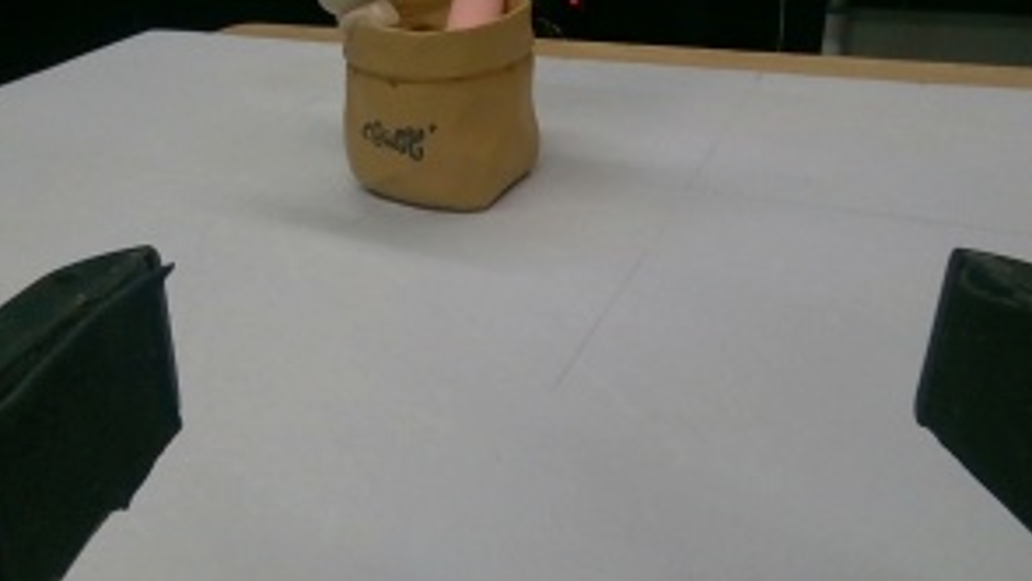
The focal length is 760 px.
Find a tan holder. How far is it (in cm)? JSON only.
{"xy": [439, 85], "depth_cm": 29.0}
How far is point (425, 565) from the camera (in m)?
0.17
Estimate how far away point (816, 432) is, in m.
0.20
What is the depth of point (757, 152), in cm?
34.2
